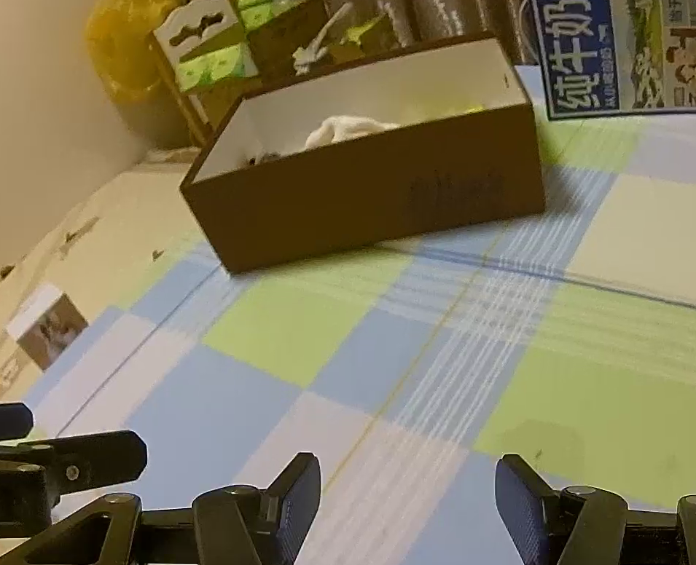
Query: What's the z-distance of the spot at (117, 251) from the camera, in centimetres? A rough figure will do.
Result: 141 centimetres
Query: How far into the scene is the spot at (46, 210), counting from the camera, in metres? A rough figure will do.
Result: 1.72 metres
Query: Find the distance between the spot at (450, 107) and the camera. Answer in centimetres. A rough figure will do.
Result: 68 centimetres
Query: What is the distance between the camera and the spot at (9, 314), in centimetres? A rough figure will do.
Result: 140 centimetres
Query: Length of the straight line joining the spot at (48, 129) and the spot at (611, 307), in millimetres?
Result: 1852 millimetres
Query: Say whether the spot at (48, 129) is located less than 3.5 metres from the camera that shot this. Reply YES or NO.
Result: YES
